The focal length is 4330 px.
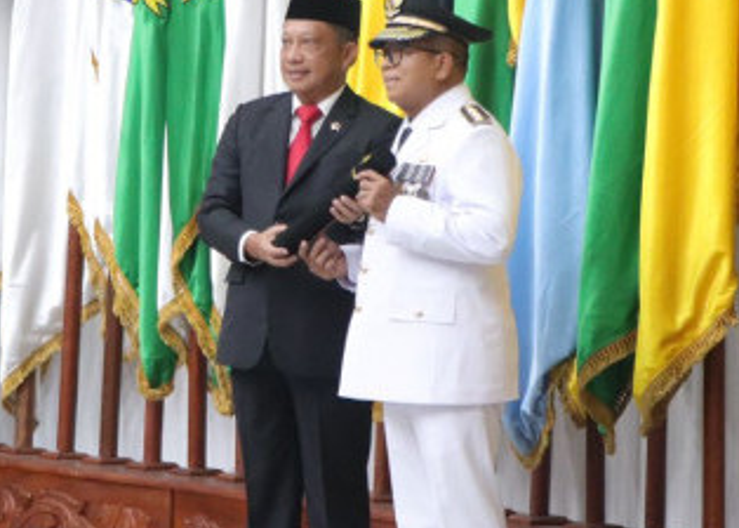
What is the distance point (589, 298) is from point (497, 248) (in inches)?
41.4

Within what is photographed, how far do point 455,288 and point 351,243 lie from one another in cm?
58

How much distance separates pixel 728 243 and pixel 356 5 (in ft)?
2.99

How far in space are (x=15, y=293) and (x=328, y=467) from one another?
3.44m

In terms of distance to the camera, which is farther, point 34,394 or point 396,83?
point 34,394

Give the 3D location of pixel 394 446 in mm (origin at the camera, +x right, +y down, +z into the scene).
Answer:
(49, 360, 8568)

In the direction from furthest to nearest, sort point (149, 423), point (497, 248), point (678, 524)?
point (149, 423), point (678, 524), point (497, 248)

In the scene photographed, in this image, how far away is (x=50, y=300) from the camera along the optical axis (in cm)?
1218

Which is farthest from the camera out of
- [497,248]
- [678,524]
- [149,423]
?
[149,423]

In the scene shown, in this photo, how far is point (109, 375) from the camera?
39.0 ft

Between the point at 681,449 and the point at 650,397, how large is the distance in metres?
0.64

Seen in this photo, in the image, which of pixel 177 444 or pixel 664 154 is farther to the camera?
pixel 177 444

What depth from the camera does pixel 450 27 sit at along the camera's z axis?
845cm

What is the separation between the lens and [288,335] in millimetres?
8850

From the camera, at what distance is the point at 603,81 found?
9.17 meters

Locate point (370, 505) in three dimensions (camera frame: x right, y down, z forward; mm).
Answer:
(3, 546, 9822)

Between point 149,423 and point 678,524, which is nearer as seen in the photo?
point 678,524

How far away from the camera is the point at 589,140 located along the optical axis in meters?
9.40

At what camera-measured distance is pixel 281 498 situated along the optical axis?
9091mm

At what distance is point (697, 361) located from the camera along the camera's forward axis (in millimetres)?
8894

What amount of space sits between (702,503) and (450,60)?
52.8 inches

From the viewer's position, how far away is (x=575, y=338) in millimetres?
9276

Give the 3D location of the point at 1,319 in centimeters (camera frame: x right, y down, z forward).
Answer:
(-105, 16, 1236)
